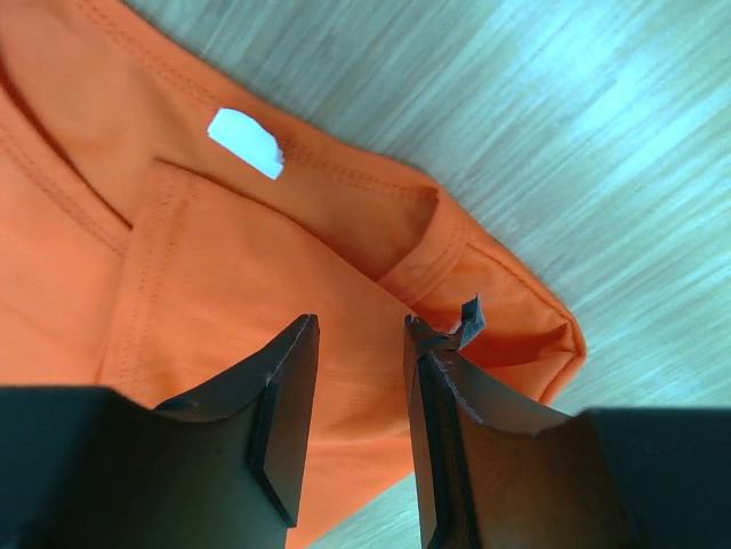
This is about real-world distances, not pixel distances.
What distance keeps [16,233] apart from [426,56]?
18.0 centimetres

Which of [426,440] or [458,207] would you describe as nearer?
[426,440]

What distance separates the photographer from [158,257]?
0.18 metres

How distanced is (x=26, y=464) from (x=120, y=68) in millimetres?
156

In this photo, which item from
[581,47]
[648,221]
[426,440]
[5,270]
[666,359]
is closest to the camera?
[426,440]

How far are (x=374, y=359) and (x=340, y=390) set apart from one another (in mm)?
21

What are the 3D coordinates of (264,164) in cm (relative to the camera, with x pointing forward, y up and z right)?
(15.6, 3.8, -3.6)

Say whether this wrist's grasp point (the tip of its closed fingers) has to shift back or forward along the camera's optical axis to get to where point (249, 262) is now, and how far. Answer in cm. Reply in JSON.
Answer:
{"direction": "forward", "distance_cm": 2.8}

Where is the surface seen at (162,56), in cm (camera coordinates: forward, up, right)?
(14.5, 7.1, -6.7)

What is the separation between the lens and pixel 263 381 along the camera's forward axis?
89 mm

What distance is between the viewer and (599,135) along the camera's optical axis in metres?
0.14

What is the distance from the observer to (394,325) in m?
0.17

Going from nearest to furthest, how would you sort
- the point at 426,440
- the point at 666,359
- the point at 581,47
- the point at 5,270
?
the point at 426,440, the point at 581,47, the point at 666,359, the point at 5,270

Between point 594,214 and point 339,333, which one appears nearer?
point 594,214

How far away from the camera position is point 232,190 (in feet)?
0.54

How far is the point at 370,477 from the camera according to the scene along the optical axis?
0.713ft

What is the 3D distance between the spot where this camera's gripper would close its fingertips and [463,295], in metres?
0.04

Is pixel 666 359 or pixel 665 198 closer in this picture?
pixel 665 198

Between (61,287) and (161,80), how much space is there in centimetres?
10.9

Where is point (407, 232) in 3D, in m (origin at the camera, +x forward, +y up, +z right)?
(0.163, 0.015, 0.015)

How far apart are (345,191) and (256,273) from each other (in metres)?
0.05

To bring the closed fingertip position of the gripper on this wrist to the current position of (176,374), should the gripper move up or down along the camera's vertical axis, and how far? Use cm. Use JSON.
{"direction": "down", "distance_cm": 2.9}

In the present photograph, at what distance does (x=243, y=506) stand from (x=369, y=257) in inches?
4.39

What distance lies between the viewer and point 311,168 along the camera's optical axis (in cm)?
15.7

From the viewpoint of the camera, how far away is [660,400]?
185mm

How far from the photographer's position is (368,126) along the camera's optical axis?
0.15 meters

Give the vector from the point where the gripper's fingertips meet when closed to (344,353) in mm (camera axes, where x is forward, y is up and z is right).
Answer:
(31, -14, -6)
